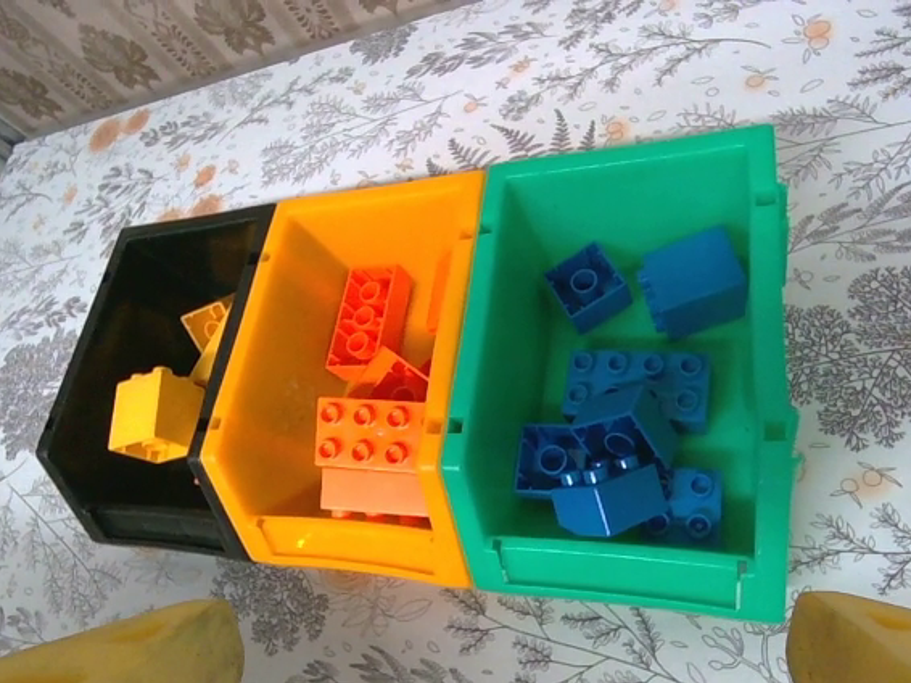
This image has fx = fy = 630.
Operator: If the blue lego at <692, 282> drifted to the right in the image, would it gain clearance from the yellow-orange lego at <156, 406>?
Robot: yes
Operator: If the hand sits mid-frame, which side of it, right or left, has less room to spare because of the blue lego at <692, 282>?
Robot: right
